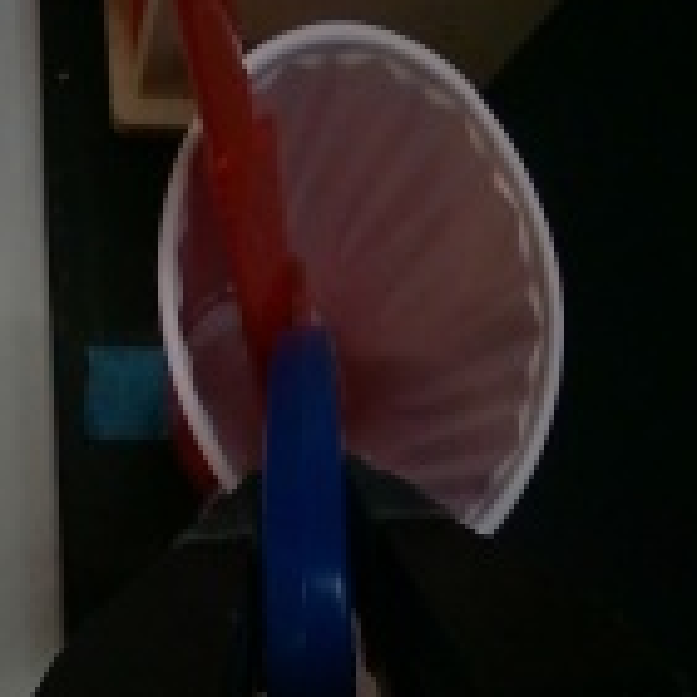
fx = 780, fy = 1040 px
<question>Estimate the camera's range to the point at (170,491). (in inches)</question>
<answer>roughly 10.0 in</answer>
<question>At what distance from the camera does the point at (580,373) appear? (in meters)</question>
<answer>roughly 0.330 m</answer>
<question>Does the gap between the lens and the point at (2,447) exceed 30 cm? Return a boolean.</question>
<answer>false</answer>
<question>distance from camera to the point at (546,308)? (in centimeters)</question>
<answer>roughly 19.2 cm</answer>
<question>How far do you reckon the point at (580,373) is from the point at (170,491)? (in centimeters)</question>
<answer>roughly 17.4 cm</answer>
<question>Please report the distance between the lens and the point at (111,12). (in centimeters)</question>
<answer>roughly 28.1 cm</answer>
